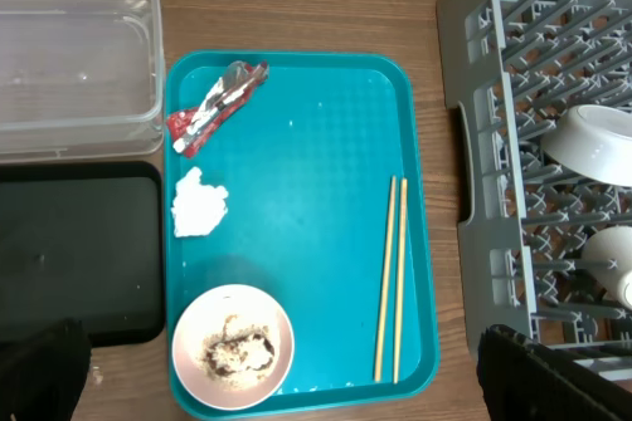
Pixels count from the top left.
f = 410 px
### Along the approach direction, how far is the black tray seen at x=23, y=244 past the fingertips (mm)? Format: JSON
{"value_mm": 293}

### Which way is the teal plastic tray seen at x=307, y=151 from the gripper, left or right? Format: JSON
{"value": "right"}

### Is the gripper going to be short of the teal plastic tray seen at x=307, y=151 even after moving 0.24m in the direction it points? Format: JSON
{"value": true}

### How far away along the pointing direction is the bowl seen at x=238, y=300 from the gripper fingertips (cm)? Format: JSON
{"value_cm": 27}

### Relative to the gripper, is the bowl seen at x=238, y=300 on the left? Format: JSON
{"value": true}

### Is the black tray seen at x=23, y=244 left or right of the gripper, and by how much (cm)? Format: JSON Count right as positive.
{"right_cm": -28}

